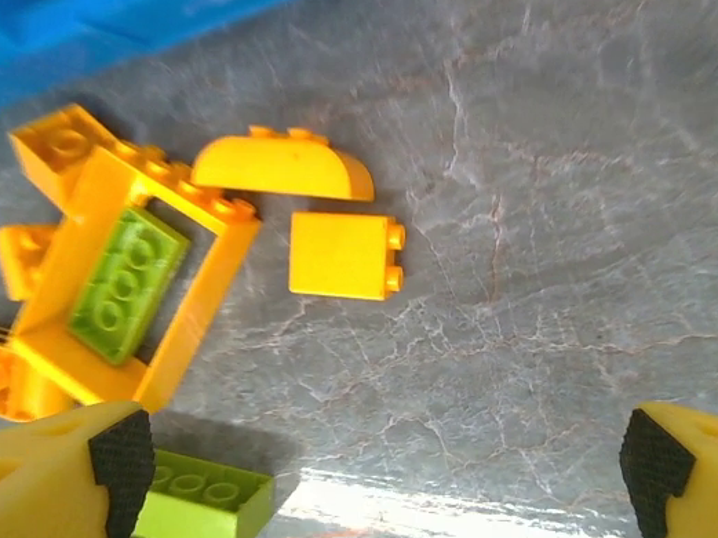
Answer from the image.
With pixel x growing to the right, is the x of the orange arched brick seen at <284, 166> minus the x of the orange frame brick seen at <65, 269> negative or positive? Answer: Positive
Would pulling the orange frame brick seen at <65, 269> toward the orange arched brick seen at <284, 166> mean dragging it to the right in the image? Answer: Yes
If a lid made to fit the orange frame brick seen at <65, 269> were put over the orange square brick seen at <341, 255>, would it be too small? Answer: No
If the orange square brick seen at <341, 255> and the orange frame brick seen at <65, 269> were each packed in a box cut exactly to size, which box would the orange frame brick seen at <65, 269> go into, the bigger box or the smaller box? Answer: The bigger box
